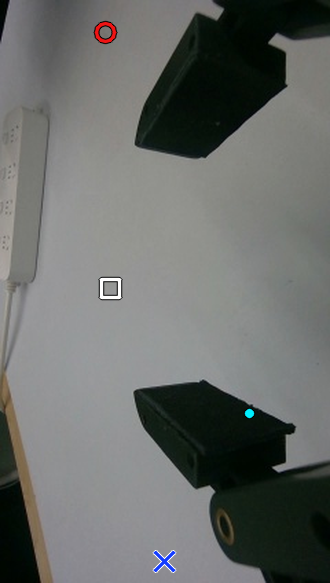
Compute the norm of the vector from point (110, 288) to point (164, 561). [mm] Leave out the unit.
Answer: 211
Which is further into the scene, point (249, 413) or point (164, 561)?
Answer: point (164, 561)
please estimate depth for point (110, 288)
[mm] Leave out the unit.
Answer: 267
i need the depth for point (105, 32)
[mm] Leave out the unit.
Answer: 276
